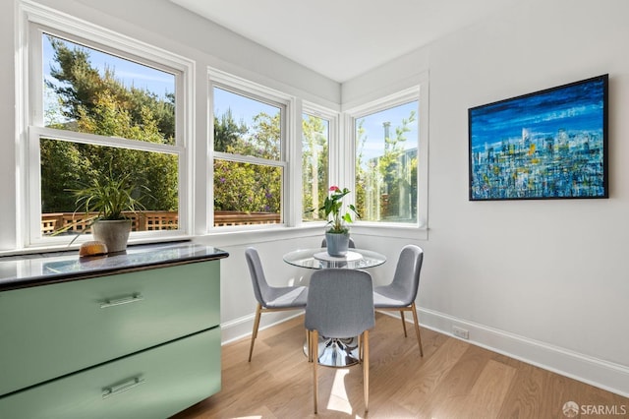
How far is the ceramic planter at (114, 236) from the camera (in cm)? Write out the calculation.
Opposite edges: (91, 228), (131, 228)
True size: about 23.9 cm
Apparent size = 131 - 91 = 40 px
Focal length: about 270 px
Distance from the camera = focal length * true size / apparent size = 270 * 23.9 / 40 = 161.3 cm
